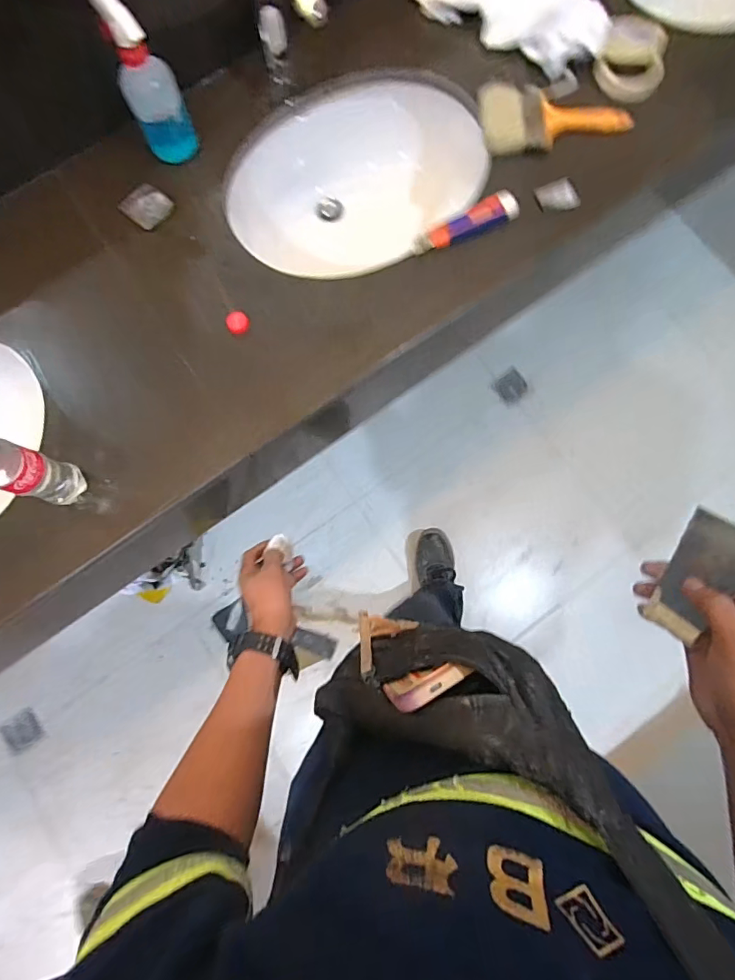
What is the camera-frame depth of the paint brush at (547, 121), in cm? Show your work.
Edge pixels: (484, 138), (631, 116)
Physical size across the view ≈ 22.6 cm
Size in pixels = sqrt((631 - 484)^2 + (138 - 116)^2) = 149 px
Focal length ≈ 470 px
Distance = focal length * physical size / size in pixels = 470 * 22.6 / 149 = 71.3 cm
